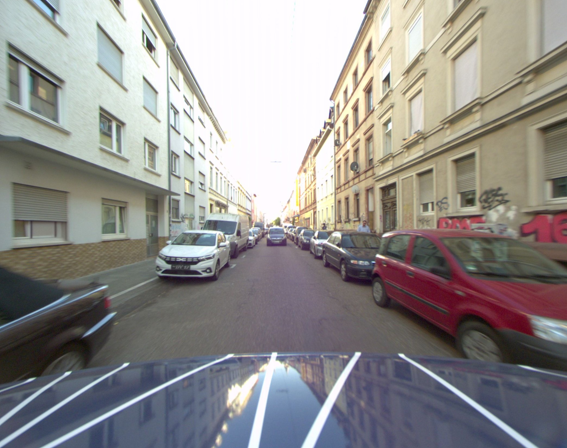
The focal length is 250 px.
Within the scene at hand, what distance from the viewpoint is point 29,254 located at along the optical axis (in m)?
5.45

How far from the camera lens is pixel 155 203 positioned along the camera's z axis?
12348 millimetres

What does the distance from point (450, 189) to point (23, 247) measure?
40.7ft

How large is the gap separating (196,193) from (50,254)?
12.2 m

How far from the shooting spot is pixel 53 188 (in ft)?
20.2

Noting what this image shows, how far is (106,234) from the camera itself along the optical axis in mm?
8457

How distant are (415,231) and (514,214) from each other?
4.55 m

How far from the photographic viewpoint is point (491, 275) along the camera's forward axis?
3.96 metres

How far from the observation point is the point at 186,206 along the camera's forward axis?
15.9 m

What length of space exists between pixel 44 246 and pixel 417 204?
12.8m

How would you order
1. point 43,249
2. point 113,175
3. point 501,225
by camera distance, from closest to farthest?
point 43,249
point 501,225
point 113,175

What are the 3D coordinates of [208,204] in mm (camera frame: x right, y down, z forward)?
(-6507, -1695, 21102)

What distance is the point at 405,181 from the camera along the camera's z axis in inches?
467

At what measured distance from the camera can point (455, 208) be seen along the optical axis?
872 cm

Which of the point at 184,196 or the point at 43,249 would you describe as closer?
the point at 43,249

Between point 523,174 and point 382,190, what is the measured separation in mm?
8379

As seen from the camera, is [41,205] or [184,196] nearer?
[41,205]

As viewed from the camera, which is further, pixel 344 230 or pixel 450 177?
pixel 344 230

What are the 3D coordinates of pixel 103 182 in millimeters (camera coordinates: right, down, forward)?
(-5985, -1379, 7988)

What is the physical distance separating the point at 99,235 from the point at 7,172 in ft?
10.2

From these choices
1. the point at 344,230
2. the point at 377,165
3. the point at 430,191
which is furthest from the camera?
the point at 344,230

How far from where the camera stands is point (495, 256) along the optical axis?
3862 millimetres

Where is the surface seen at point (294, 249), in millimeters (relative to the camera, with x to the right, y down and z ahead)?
(780, 1886, 18389)
